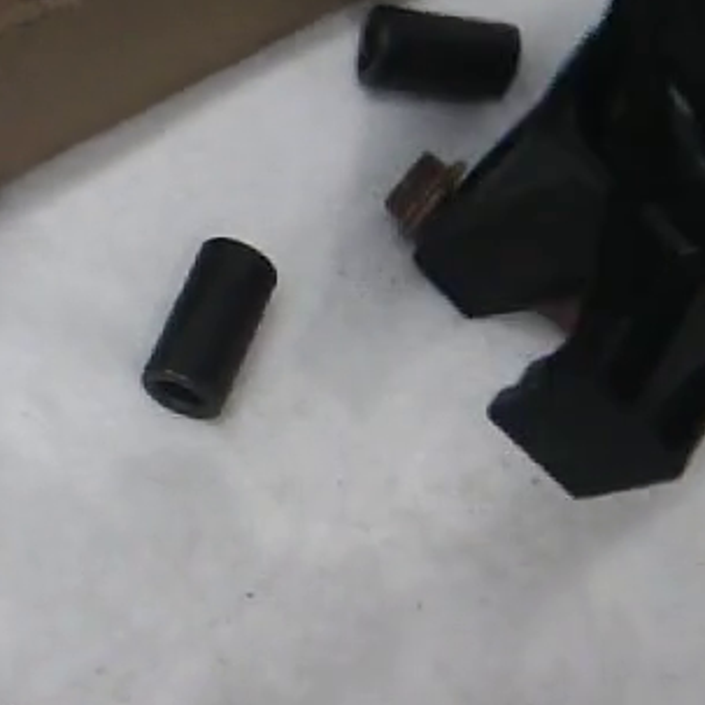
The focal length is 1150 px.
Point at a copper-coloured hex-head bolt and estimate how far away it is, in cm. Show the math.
Pixel: (431, 182)
Opposite edges: (398, 221), (446, 164)
Span in the image = √((446 - 398)² + (221 - 164)²) = 75 px
Real span ≈ 1.4 cm
Depth = focal length × real span / span in the image = 1150 × 1.4 / 75 = 21.5 cm
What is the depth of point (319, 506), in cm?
22.1
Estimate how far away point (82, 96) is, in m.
0.22
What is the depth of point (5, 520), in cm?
21.4
